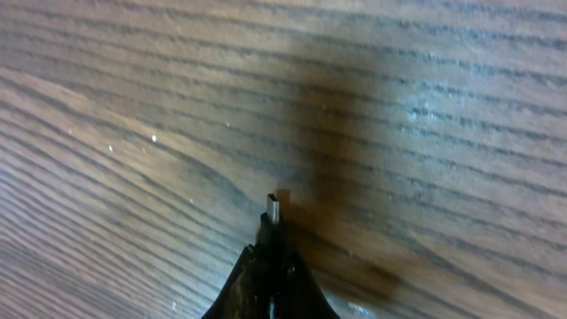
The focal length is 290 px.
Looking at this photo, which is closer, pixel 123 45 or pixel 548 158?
pixel 548 158

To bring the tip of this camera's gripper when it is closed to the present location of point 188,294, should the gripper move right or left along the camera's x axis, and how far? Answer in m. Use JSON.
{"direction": "left", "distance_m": 0.036}

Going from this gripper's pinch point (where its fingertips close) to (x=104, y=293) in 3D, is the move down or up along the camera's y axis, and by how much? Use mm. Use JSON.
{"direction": "down", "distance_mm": 22}

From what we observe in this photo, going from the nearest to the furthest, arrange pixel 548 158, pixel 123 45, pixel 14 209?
pixel 548 158, pixel 123 45, pixel 14 209

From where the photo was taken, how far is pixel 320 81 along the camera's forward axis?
0.091 meters

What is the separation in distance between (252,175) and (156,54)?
0.055 m

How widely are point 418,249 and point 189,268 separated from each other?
82 mm

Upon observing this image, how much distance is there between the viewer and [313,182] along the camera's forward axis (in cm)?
9.5

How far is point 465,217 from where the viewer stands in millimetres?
87

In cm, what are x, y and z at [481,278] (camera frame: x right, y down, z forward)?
(6.2, 3.7, 8.8)

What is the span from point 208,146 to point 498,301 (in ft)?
0.347

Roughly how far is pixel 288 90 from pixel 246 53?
1.9 centimetres

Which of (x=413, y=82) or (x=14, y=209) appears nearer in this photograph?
(x=413, y=82)

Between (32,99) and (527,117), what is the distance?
0.570 ft

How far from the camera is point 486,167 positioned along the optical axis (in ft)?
0.277

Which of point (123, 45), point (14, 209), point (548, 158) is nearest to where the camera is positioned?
point (548, 158)

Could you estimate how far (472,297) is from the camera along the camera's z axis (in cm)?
9.0

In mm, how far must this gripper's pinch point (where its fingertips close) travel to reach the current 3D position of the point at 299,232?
12

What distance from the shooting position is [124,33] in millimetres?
103

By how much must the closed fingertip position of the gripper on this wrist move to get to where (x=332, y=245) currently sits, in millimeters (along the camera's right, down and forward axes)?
(18, -5, 2)

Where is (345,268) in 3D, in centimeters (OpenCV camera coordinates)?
(2.2, 3.7, 9.7)

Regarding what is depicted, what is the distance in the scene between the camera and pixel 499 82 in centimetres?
8.1

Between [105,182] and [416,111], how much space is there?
0.115 metres

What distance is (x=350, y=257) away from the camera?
0.314 feet

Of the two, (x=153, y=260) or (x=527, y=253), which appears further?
(x=153, y=260)

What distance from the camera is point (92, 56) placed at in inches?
4.18

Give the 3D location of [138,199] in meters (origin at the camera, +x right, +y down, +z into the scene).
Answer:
(-0.055, 0.016, 0.110)
